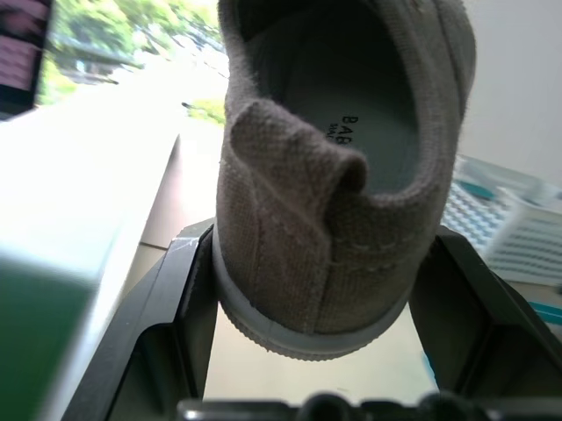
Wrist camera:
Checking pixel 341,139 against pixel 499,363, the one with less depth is pixel 499,363.
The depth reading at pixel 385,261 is 0.058 meters.
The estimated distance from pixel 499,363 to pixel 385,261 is 0.030 meters.
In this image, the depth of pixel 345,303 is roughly 0.061 meters.
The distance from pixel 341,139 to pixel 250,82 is 0.040 meters.
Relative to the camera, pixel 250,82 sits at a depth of 0.061 meters.
